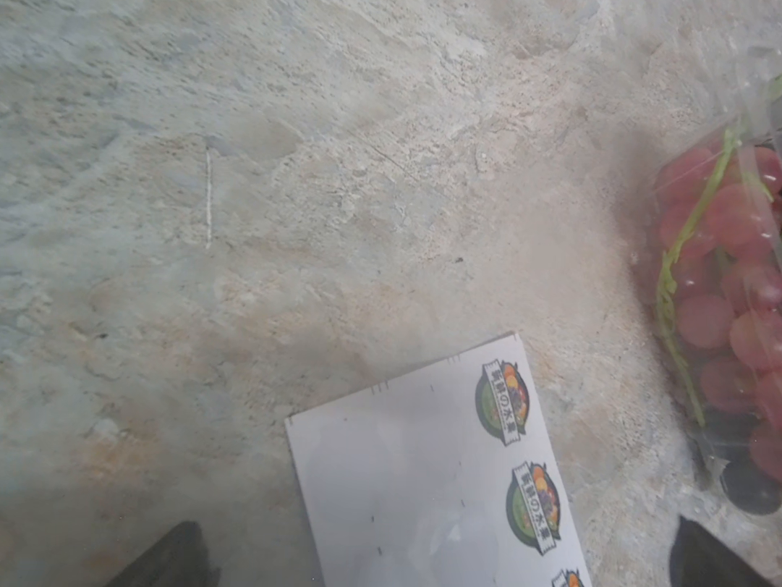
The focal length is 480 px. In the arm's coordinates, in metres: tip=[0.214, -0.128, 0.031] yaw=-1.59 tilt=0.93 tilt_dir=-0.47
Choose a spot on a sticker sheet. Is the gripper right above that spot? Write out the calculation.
Sticker sheet: at (391, 483)
Where the gripper would land: (388, 519)
Error right in the picture ≈ 0.001 m
Error up in the picture ≈ 0.007 m
Picture right, in the arm's axes = (cos(yaw), sin(yaw)) = (cos(-1.59), sin(-1.59)) = (-0.019, -1.000)
Picture up, in the arm's axes = (-sin(yaw), cos(yaw)) = (1.000, -0.019)
Move = error right × picture right + error up × picture up = 0.001 × (-0.019, -1.000) + 0.007 × (1.000, -0.019) = (0.007, -0.001) m
Goal = tip + move = (0.214, -0.128) + (0.007, -0.001) = (0.221, -0.129) m
Distance to move = √(0.007² + (-0.001)²) = 0.007 m
Lined up (within 0.02 m)? 0.007 < 0.02, so yes
